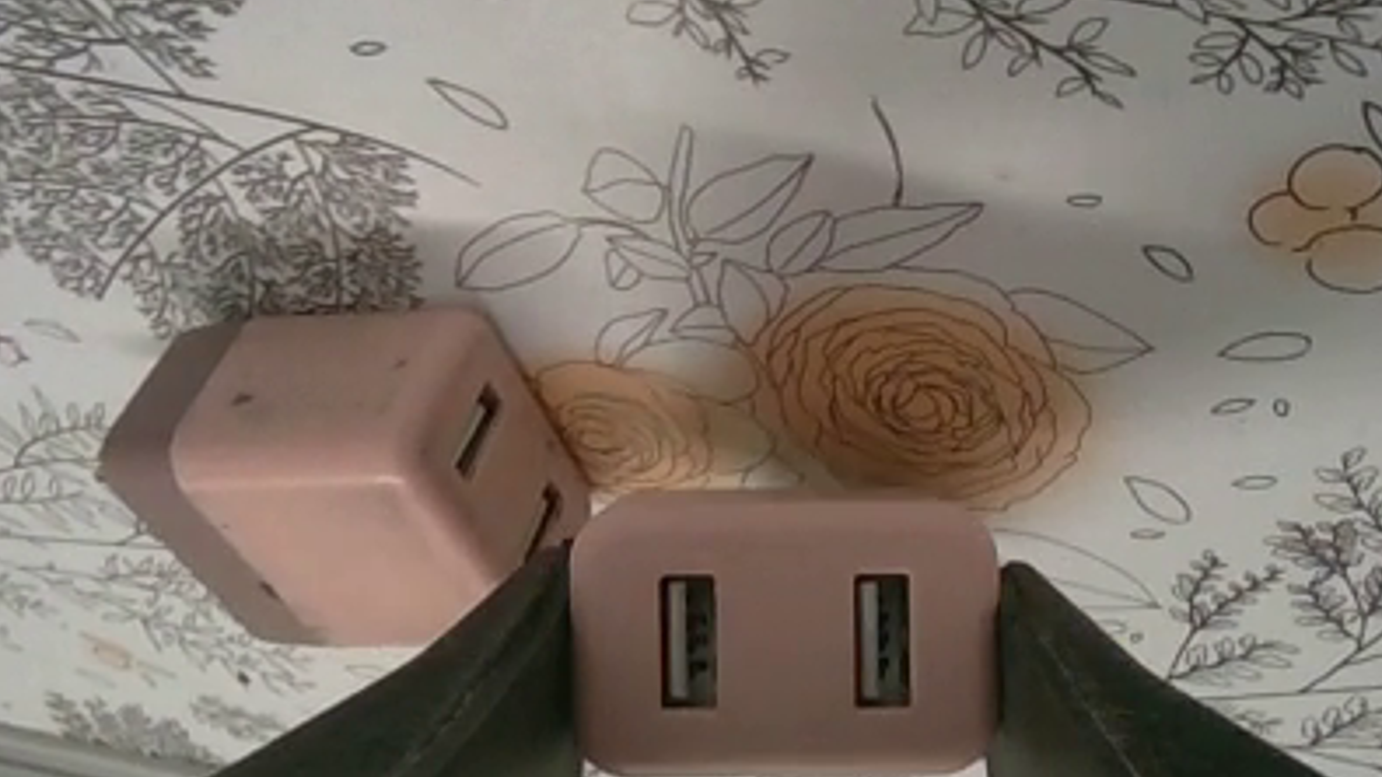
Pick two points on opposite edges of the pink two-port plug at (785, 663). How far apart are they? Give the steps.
Actual size ≈ 2.7 cm
Endpoints: (785, 491), (785, 775)
Size in the image = 775 - 491 = 284 px
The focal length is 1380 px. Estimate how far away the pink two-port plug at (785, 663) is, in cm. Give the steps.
Depth = focal length × actual size / size in the image = 1380 × 2.7 / 284 = 13.1 cm
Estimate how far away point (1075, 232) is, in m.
0.135
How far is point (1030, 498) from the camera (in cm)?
16.7
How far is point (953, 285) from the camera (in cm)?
14.4
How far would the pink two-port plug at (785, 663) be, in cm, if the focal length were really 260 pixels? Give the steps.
Depth = focal length × actual size / size in the image = 260 × 2.7 / 284 = 2.5 cm
